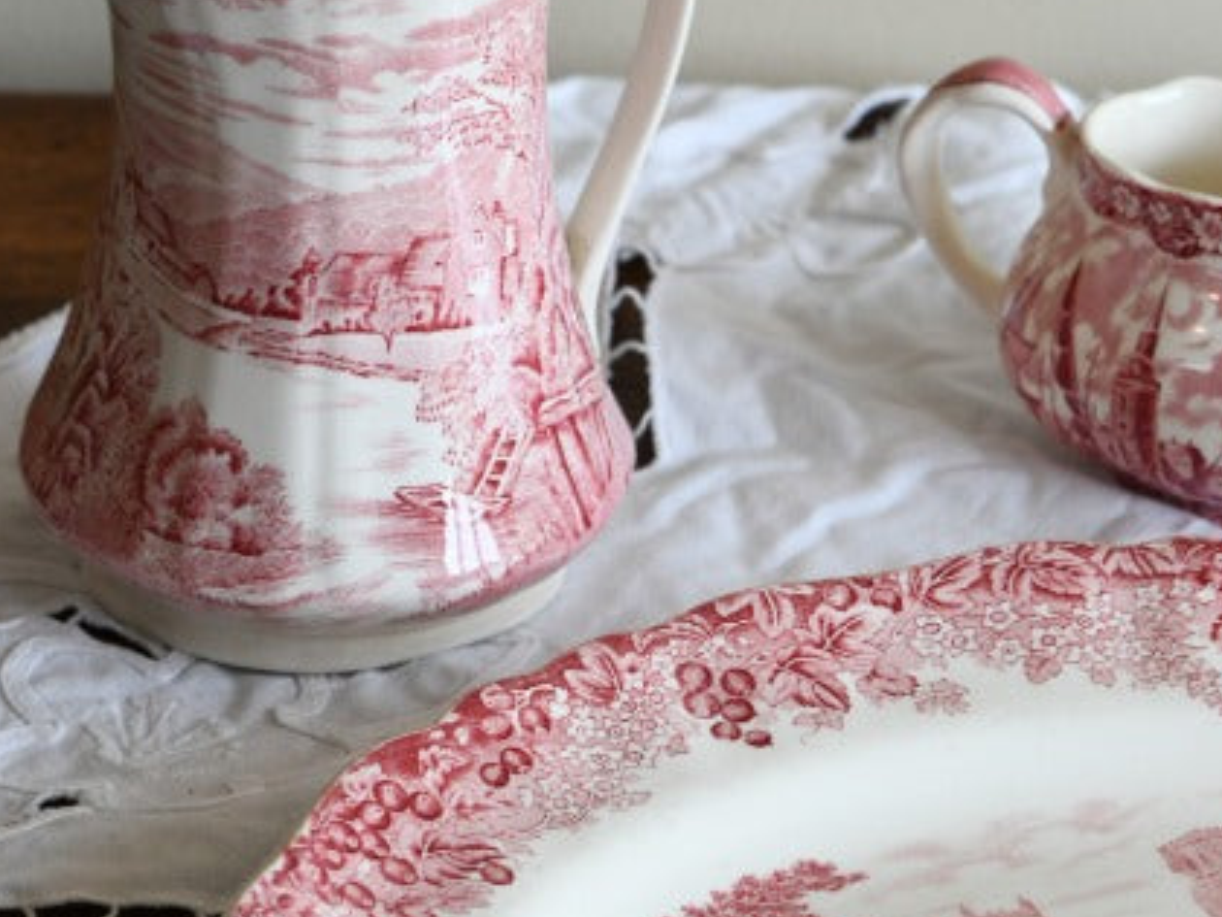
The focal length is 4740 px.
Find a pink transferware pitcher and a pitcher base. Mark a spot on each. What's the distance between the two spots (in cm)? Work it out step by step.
Pink transferware pitcher: at (341, 216), depth ≈ 86.1 cm
Pitcher base: at (301, 630), depth ≈ 88.9 cm
Gap across the image ≈ 7.9 cm
Depth gap = 88.9 - 86.1 = 2.8 cm
Straight-line distance = √(gap across the image² + depth gap²) = √(7.9² + 2.8²) = 8.4 cm
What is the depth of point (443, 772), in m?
0.828
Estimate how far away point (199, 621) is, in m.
0.896
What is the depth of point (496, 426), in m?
0.886
